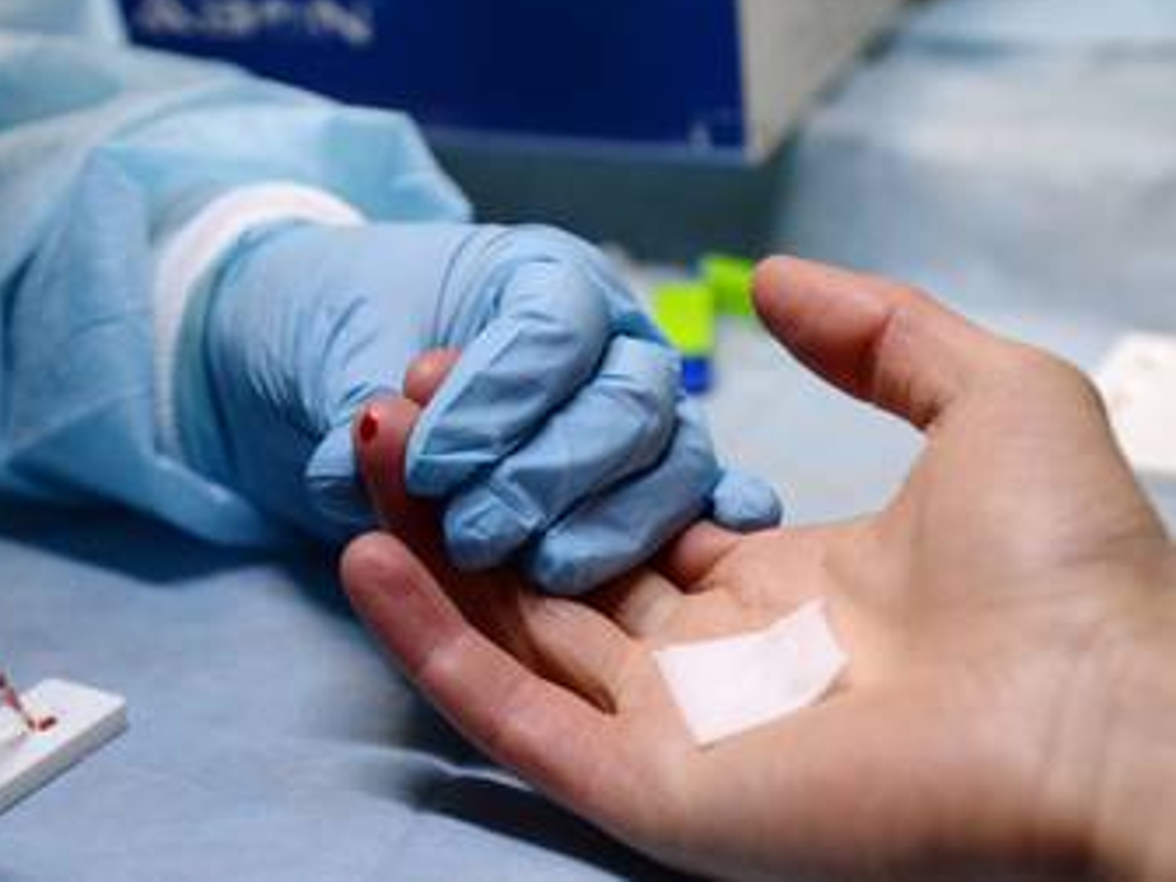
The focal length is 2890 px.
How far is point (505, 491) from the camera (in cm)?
55.2
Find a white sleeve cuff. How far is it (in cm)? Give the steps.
Location: (208, 253)
Opposite edges: (159, 446), (281, 183)
Size in pixels = sqrt((281 - 159)**2 + (446 - 183)**2) = 290 px
True size ~ 6.8 cm
Distance from the camera = focal length * true size / size in pixels = 2890 * 6.8 / 290 = 67.8 cm
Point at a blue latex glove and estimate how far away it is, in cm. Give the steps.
Location: (498, 421)
Opposite edges: (211, 316), (771, 491)
Size in pixels = sqrt((771 - 211)**2 + (491 - 316)**2) = 587 px
True size ~ 11.7 cm
Distance from the camera = focal length * true size / size in pixels = 2890 * 11.7 / 587 = 57.6 cm
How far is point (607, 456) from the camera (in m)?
0.56
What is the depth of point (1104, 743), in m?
0.50
